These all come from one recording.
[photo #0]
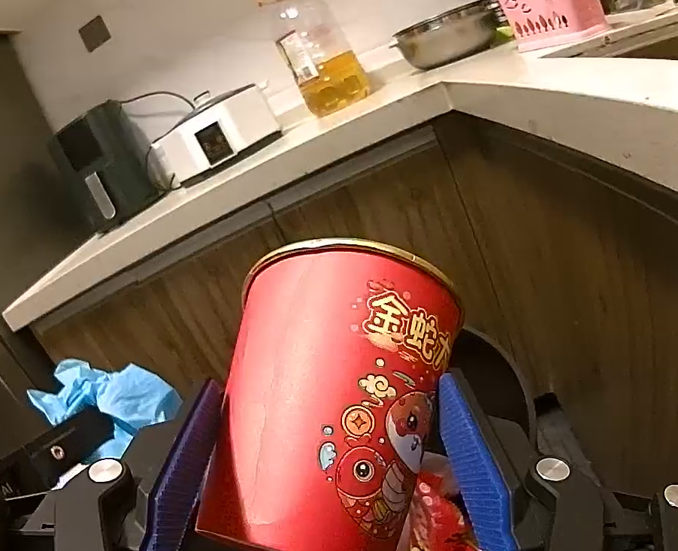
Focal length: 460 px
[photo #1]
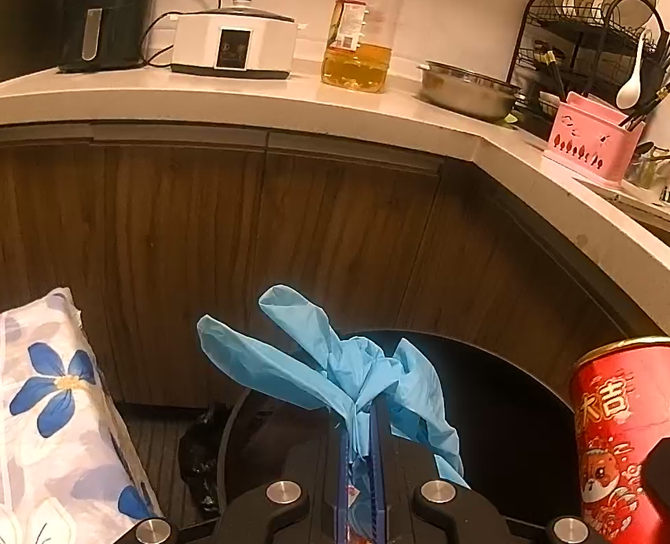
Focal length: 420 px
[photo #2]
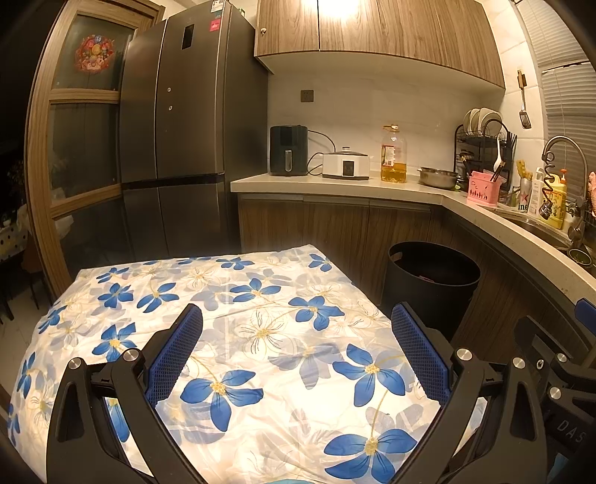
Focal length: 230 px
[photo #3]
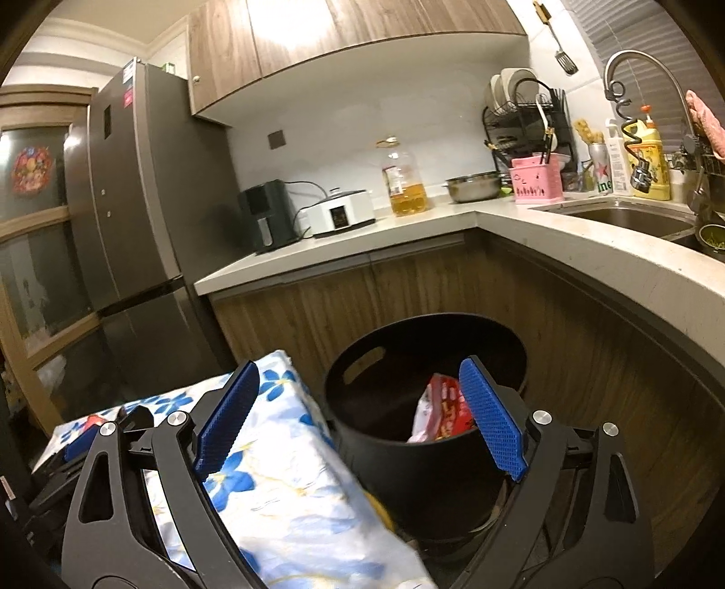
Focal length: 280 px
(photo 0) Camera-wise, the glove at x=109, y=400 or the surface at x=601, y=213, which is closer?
The glove at x=109, y=400

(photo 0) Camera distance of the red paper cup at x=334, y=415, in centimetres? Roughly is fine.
10 cm

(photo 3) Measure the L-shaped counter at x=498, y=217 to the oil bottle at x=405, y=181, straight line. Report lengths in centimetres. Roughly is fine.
58 cm

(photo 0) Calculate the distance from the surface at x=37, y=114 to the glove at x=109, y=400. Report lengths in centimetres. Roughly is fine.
134 cm

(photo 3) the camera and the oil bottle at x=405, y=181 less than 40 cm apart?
No

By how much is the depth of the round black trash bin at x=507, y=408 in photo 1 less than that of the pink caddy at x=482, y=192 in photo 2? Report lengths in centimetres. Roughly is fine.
45 cm

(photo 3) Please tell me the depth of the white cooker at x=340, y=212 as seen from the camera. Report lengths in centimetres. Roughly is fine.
100 cm

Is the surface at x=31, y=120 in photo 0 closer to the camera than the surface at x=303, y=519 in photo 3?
No

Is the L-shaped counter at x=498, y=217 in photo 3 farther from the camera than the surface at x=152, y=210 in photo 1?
No

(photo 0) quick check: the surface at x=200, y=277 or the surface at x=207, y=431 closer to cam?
The surface at x=207, y=431

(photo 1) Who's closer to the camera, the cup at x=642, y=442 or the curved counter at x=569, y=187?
The cup

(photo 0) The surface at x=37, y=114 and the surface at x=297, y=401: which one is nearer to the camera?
The surface at x=297, y=401

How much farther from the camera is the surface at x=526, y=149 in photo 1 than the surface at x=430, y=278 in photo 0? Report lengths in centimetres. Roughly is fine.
55 cm

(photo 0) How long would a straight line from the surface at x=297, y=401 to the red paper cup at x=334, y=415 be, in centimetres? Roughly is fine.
1 cm

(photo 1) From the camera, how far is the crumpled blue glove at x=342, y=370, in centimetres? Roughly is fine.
12 cm

